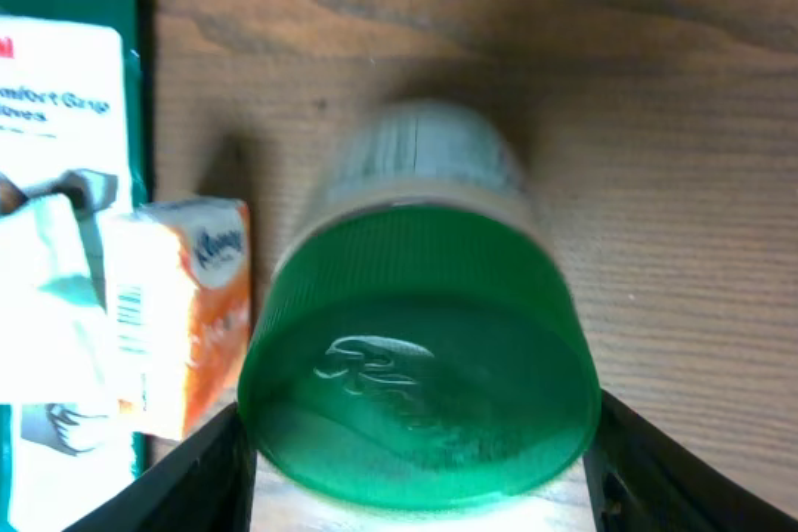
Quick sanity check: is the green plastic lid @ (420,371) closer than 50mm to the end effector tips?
Yep.
